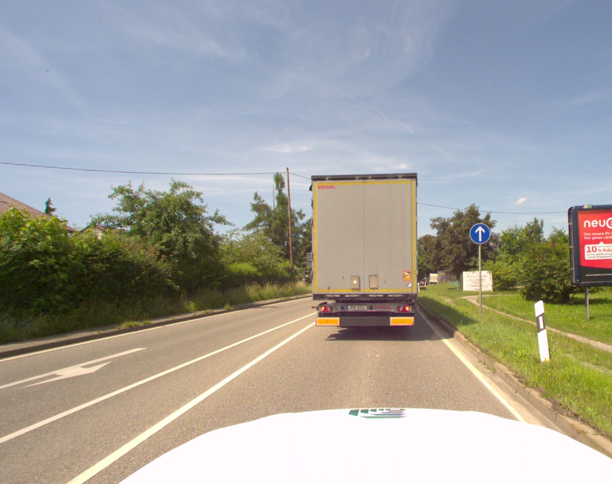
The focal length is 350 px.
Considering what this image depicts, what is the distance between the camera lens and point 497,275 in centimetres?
2736

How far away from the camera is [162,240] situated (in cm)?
1665

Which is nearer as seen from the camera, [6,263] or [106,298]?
[6,263]

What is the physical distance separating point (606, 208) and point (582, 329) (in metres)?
4.57

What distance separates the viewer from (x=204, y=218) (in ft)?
61.3

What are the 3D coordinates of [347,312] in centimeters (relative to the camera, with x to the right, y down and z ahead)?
(114, 185, 903)

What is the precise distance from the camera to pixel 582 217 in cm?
1080

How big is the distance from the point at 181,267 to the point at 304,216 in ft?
91.1

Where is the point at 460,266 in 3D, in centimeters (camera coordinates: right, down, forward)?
(1551, 233, 3259)

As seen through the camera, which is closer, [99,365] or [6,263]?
[99,365]

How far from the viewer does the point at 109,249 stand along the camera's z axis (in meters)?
13.5

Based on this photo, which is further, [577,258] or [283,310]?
[283,310]

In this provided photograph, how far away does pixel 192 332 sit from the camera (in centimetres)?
1075

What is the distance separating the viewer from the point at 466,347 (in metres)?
6.72

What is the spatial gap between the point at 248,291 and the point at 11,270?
1319cm

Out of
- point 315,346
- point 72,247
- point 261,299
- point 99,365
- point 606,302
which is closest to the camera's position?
point 99,365

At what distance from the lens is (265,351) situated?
7.45 meters

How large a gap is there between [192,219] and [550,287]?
60.5 ft

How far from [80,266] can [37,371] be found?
566 cm

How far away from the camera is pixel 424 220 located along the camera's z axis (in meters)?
7.98

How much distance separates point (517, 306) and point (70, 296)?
1815cm

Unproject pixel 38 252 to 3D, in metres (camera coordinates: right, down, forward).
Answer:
(-7.01, 0.36, 11.02)

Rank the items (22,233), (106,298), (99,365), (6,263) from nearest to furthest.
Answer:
1. (99,365)
2. (6,263)
3. (22,233)
4. (106,298)
